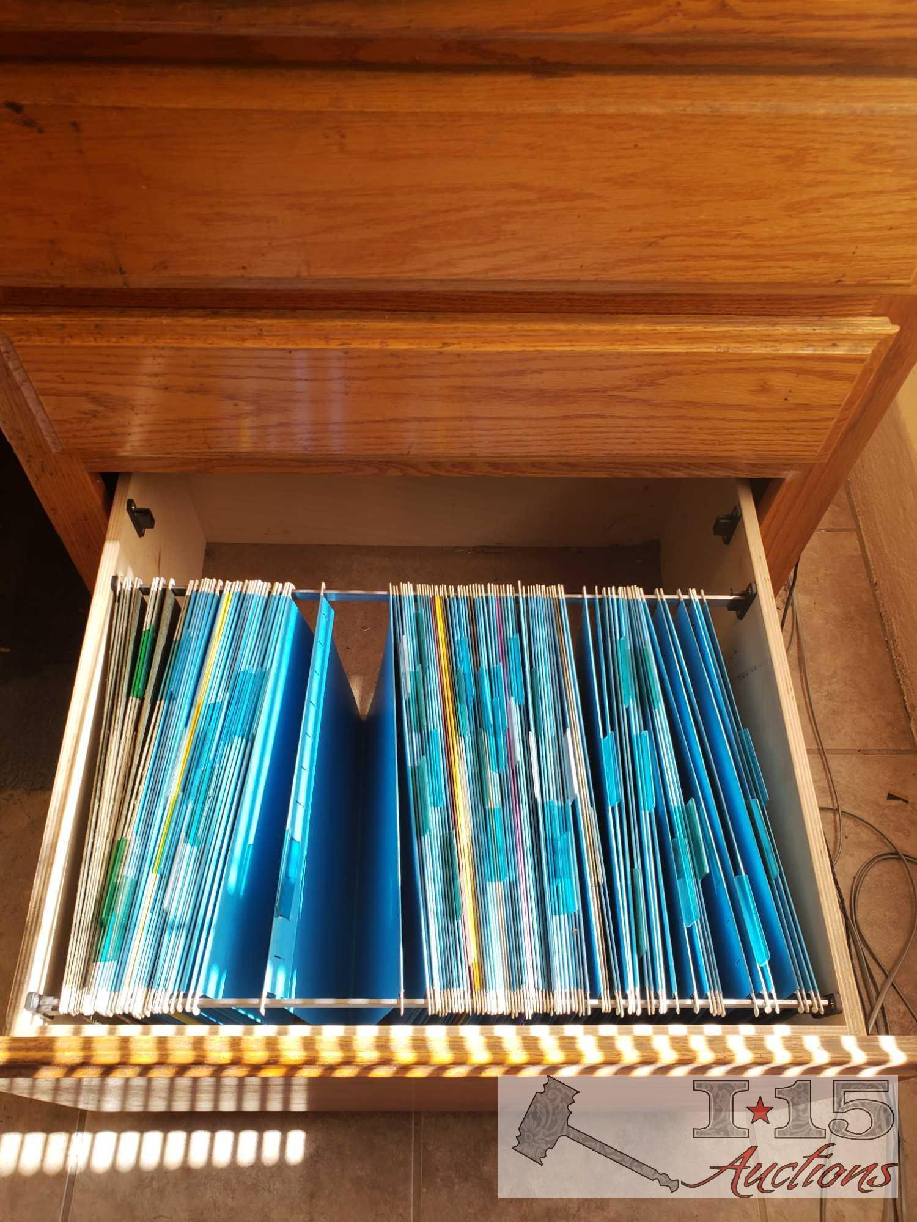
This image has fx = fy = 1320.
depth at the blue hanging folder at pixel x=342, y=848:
0.882 m
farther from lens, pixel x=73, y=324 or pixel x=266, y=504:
Pixel x=266, y=504
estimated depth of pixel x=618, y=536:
1.119 m
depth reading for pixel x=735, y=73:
0.645 m
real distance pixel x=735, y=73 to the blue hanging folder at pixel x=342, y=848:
0.530 m
